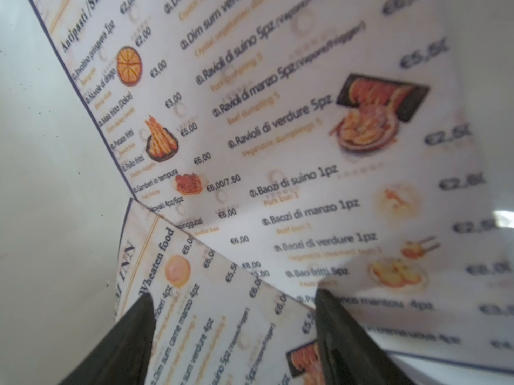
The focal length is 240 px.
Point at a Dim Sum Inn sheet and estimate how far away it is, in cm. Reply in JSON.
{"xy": [265, 84], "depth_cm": 7.4}
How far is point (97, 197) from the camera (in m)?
0.153
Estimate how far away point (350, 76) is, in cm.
6.3
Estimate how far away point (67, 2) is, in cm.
10.2
